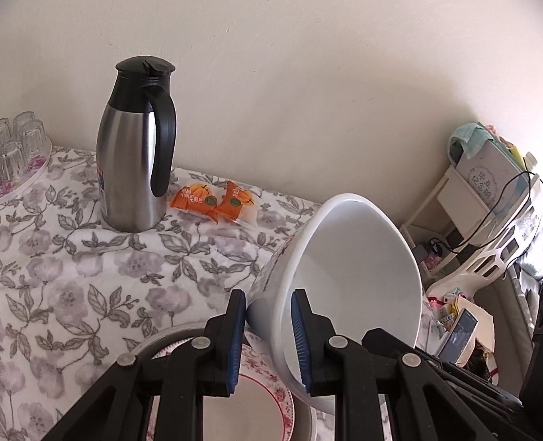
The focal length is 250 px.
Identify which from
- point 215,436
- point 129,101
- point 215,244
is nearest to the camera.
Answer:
point 215,436

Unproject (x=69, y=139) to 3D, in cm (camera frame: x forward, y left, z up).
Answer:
(43.2, 50.2, 21.2)

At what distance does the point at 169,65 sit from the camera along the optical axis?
248 millimetres

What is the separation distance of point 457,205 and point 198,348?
0.747 m

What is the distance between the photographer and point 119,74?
0.711ft

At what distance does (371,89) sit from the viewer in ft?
1.513

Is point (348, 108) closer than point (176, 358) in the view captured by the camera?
No

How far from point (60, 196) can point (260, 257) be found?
0.417 m

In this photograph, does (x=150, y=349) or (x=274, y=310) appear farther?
(x=150, y=349)

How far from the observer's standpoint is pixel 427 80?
0.432 metres

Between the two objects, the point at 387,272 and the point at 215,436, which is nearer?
the point at 387,272

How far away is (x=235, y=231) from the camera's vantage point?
0.451m

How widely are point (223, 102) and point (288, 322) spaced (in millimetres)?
460

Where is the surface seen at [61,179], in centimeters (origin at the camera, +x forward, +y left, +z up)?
(36.7, 44.0, 9.4)

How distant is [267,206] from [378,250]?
1.345ft

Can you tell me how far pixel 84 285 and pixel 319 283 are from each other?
32.0 centimetres

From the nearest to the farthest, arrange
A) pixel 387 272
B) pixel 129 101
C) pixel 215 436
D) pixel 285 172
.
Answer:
pixel 387 272 → pixel 215 436 → pixel 129 101 → pixel 285 172

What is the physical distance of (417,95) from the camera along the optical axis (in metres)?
0.465

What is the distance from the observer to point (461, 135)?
0.447 meters

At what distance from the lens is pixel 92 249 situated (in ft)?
1.020

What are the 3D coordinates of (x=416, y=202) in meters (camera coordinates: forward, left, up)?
(0.716, -0.486, 0.066)

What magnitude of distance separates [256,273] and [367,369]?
1.169 ft

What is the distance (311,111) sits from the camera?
1.632ft
